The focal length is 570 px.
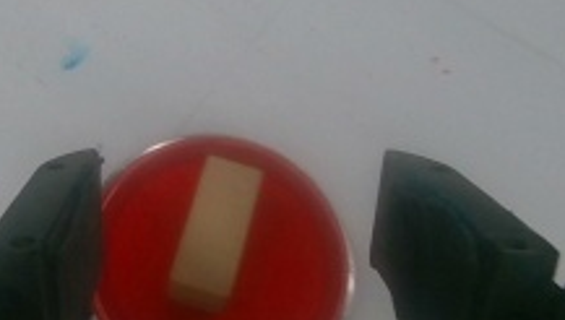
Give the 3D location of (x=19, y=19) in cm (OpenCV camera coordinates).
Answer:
(-9.4, -5.1, 19.2)

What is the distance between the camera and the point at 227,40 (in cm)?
21.0

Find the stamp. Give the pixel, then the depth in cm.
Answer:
[217, 232], 13.7 cm

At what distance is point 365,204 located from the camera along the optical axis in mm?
195

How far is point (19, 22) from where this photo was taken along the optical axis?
19.2 centimetres

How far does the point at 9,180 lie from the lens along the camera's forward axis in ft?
0.544

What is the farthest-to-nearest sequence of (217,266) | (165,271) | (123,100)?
1. (123,100)
2. (165,271)
3. (217,266)

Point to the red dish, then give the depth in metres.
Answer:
(295, 316), 0.157 metres

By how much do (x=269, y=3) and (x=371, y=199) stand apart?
8.6cm

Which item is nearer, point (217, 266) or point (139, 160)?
point (217, 266)

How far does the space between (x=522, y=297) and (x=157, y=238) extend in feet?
0.336

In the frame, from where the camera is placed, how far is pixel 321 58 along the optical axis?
21.7 cm

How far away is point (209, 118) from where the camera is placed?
0.194m

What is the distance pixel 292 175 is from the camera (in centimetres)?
17.4

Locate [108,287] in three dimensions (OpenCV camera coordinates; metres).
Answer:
(-0.047, 0.035, 0.147)

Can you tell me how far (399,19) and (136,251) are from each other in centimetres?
14.3

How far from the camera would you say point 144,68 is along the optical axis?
0.644 feet

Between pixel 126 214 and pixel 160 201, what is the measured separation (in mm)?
11

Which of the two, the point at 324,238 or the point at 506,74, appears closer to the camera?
the point at 324,238
